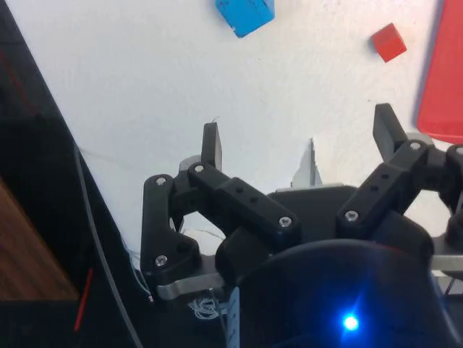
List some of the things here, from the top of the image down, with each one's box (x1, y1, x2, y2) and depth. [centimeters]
- blue block: [216, 0, 275, 38]; 49.2 cm
- red plastic tray: [417, 0, 463, 144]; 64.0 cm
- red cube: [372, 23, 407, 62]; 54.0 cm

